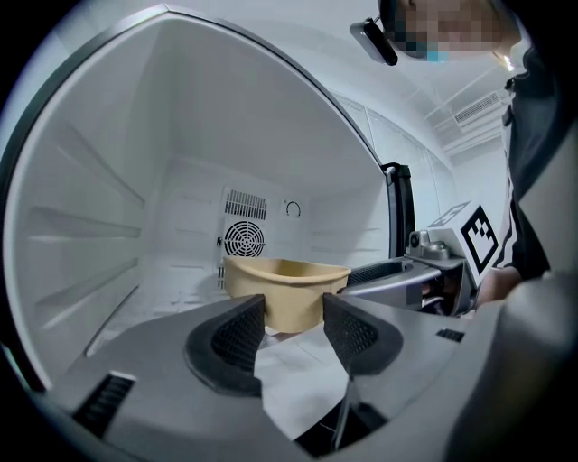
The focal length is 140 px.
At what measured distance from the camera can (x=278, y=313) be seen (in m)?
0.093

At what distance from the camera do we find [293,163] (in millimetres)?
218

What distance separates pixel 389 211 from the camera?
0.760ft

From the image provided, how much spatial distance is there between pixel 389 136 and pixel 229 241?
1634 millimetres

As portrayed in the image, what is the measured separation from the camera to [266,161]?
0.708 feet

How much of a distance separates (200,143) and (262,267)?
0.676 feet

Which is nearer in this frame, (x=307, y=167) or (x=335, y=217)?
(x=307, y=167)

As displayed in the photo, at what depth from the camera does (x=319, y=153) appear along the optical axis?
0.618ft

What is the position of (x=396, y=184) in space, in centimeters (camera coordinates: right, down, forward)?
(21.3, -9.3, 22.9)

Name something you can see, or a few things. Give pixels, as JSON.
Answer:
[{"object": "ceiling vent", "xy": [479, 110]}, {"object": "fridge", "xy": [90, 235]}]

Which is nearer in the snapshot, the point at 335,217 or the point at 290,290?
the point at 290,290

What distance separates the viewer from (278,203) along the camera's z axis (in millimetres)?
321

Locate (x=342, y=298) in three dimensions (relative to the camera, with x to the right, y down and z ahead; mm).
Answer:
(34, 45, 81)

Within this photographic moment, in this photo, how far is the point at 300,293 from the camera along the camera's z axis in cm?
9.1

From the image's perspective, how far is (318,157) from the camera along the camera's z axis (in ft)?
0.646

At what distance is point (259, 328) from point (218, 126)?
0.707 feet

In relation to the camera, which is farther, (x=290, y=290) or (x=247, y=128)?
(x=247, y=128)

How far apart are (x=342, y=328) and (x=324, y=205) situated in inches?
11.86
